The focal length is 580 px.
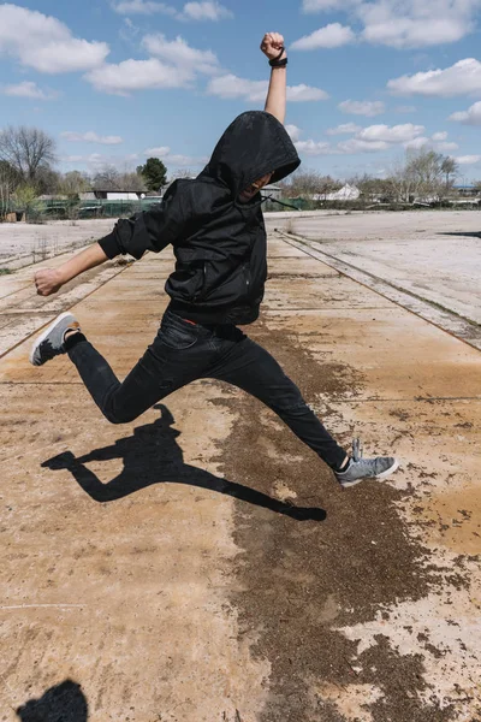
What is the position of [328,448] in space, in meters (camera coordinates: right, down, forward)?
(0.41, 0.40, 2.70)

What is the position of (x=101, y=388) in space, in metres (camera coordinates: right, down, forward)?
(-0.63, 0.12, 2.64)

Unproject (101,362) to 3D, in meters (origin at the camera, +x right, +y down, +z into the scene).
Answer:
(-0.66, 0.01, 2.78)

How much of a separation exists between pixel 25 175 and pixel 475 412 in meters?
80.4

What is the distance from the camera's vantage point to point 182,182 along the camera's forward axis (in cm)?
222

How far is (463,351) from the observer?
5.45 meters

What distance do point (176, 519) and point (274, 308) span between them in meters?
4.95

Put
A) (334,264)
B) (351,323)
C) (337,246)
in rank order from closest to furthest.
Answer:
(351,323) → (334,264) → (337,246)

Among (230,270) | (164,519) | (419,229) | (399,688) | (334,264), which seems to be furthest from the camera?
(419,229)

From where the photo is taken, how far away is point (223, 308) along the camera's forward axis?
7.50 feet

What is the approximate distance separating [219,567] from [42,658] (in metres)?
0.77

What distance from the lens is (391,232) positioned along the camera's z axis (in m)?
22.7

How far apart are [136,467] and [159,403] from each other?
976 millimetres

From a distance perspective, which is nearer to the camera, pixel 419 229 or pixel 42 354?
pixel 42 354

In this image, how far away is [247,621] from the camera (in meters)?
2.14

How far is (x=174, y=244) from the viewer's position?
7.44 feet

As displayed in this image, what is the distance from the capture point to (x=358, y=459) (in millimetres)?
2801

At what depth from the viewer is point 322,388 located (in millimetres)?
4570

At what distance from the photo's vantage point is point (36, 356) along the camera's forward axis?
9.55 ft

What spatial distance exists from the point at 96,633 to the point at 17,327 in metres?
4.92

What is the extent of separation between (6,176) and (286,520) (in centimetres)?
6242

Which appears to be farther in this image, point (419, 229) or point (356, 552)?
point (419, 229)

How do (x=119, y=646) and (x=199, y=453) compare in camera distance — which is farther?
(x=199, y=453)
